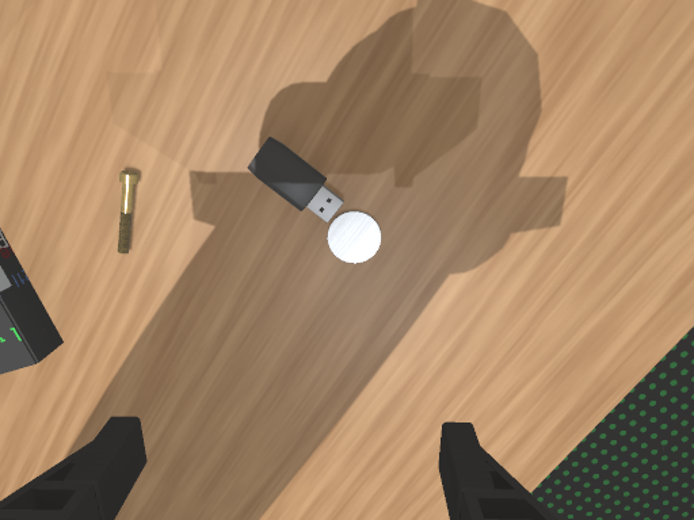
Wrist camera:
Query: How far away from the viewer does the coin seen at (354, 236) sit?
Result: 21.8 cm
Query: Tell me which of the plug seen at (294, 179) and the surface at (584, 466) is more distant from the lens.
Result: The surface at (584, 466)
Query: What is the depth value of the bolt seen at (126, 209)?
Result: 21.2 cm
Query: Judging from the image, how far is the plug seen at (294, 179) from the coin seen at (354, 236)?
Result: 3.7 cm
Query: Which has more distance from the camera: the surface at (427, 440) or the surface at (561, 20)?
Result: The surface at (427, 440)
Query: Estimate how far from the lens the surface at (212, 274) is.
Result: 22.8 cm
